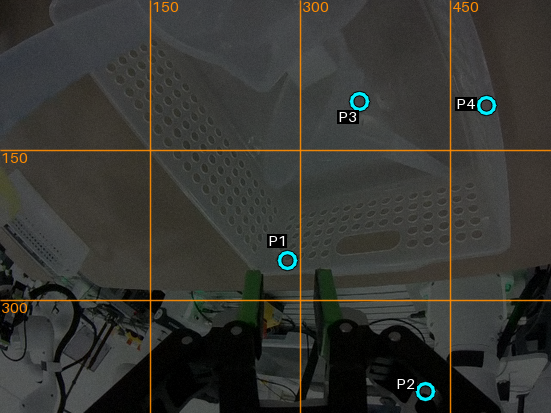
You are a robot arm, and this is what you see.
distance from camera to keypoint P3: 21.8 cm
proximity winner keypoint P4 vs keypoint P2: keypoint P2
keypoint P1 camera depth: 27.3 cm
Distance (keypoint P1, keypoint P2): 20.2 cm
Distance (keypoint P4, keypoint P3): 11.0 cm
